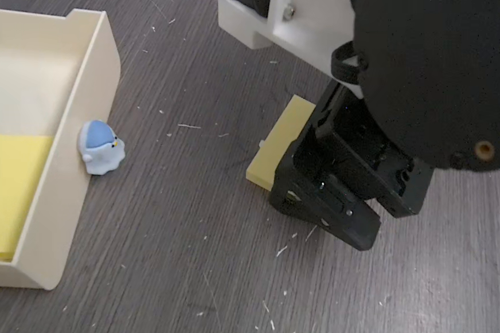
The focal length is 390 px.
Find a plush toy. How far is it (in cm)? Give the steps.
Location: (100, 144)
Edges: (91, 121), (110, 170)
Span in the image = sqrt((110 - 91)^2 + (170 - 121)^2) = 53 px
Physical span: about 3.2 cm
Depth = focal length * physical span / span in the image = 390 * 3.2 / 53 = 23.5 cm
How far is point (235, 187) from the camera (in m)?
0.274
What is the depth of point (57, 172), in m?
0.218
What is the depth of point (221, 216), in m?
0.261
